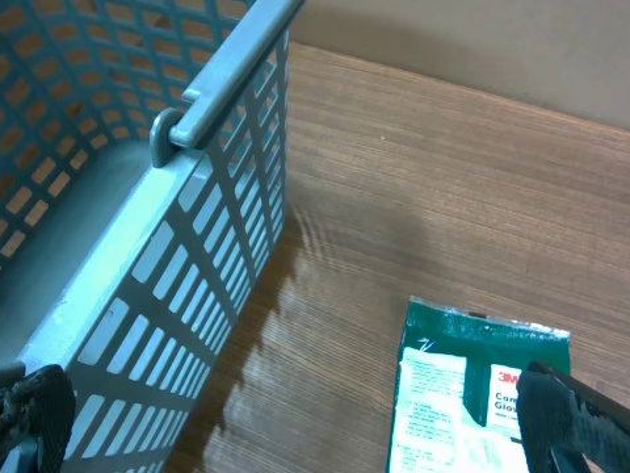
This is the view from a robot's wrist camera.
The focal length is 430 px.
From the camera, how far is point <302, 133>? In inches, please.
20 in
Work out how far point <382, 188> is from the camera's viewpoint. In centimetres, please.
46 cm
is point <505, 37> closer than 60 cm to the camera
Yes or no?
yes
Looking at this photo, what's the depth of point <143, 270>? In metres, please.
0.17 m
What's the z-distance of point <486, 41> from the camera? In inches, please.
18 in
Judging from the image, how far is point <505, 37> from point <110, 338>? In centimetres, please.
48 cm
